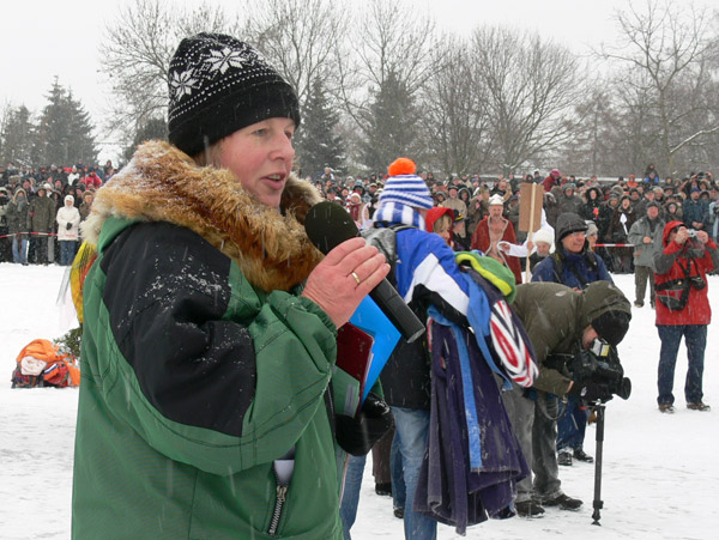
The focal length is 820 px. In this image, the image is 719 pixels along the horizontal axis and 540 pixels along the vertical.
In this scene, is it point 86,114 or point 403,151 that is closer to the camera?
point 403,151

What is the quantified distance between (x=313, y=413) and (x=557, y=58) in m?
48.4

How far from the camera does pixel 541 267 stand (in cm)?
768

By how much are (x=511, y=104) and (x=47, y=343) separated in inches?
1495

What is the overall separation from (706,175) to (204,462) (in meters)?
24.1

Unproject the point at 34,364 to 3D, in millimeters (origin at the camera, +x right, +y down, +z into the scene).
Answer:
(-3703, 1078, 9297)

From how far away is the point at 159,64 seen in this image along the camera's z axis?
35125 mm

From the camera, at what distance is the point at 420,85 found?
41.1 m

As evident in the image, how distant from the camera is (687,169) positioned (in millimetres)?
46531

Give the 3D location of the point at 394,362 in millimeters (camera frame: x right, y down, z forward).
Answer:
(177, 462, 4094)

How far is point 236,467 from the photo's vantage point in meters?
1.41

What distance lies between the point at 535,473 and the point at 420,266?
2.65 metres

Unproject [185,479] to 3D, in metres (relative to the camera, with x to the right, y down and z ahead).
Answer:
(-0.32, 0.38, 1.48)

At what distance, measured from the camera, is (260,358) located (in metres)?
1.39

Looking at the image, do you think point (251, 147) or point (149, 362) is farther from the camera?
point (251, 147)

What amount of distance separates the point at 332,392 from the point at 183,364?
1.59 feet

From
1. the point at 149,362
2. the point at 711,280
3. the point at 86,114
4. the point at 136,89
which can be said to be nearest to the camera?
the point at 149,362

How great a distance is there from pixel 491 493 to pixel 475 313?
2.83 feet

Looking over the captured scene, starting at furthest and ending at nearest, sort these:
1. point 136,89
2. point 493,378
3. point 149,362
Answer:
point 136,89
point 493,378
point 149,362

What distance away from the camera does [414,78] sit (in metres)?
41.4

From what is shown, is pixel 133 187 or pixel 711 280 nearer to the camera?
pixel 133 187

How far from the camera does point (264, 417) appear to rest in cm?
138

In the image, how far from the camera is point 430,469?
12.5 feet
